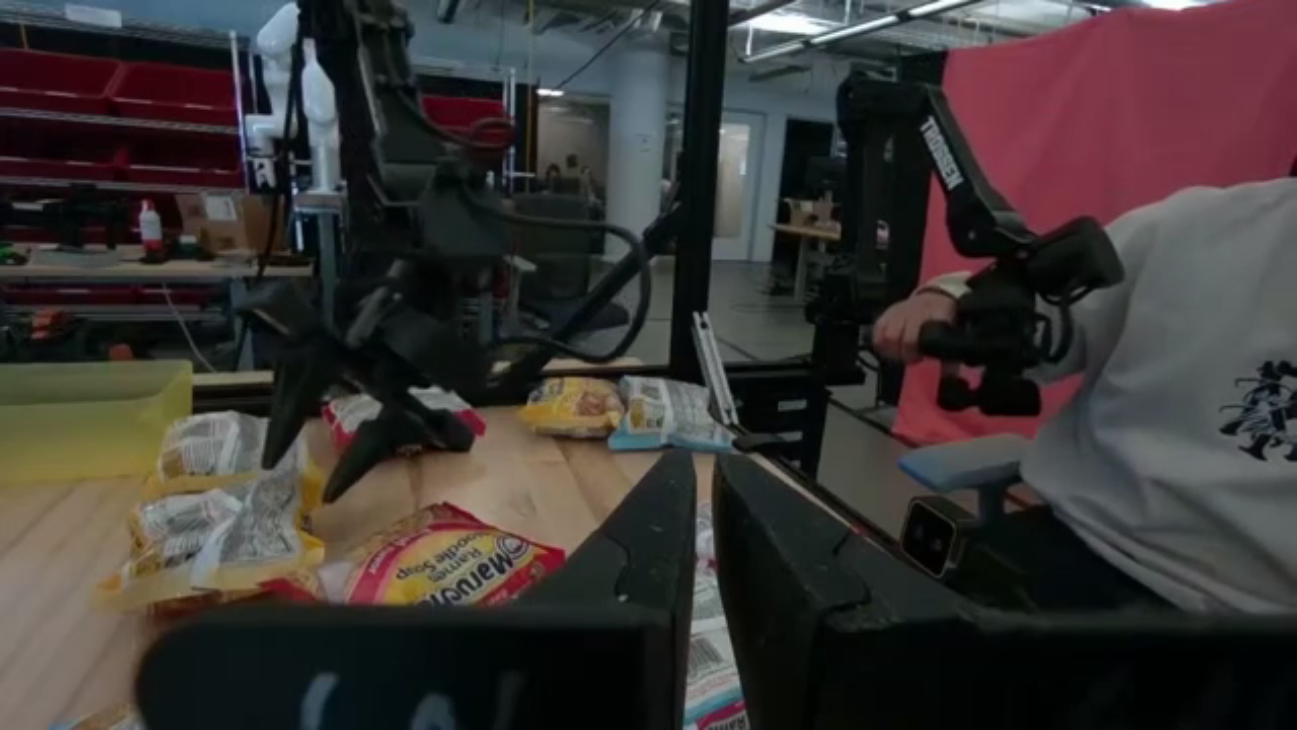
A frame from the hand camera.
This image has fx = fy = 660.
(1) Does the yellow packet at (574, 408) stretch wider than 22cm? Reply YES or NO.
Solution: NO
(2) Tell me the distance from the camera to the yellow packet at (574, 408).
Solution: That's 68.7cm.
